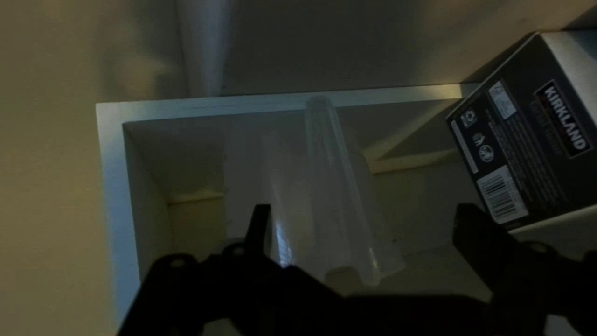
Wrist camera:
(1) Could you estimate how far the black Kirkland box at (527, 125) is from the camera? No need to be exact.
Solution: The camera is 0.23 m from the black Kirkland box at (527, 125).
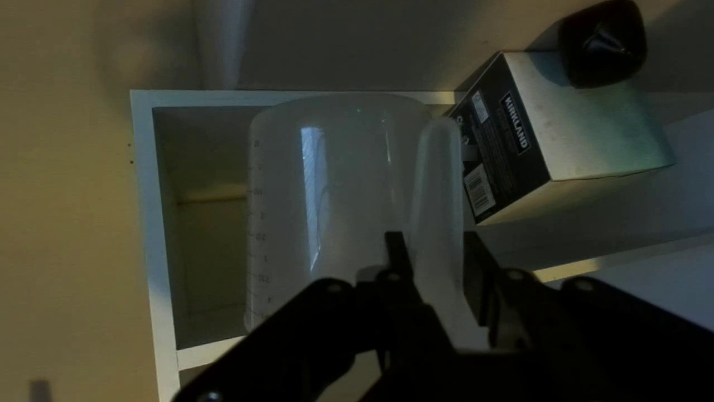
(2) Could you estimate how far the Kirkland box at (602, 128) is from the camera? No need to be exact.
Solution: The camera is 0.31 m from the Kirkland box at (602, 128).
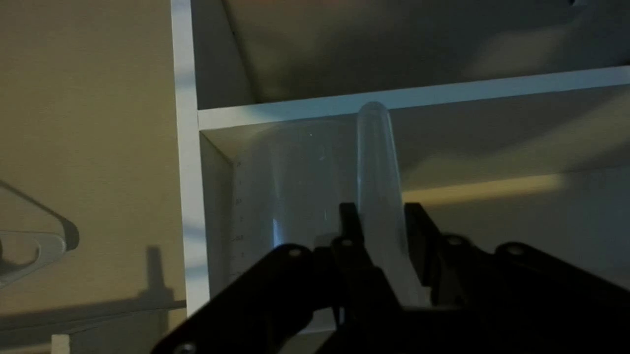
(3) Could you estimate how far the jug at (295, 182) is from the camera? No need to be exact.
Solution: The camera is 0.22 m from the jug at (295, 182).
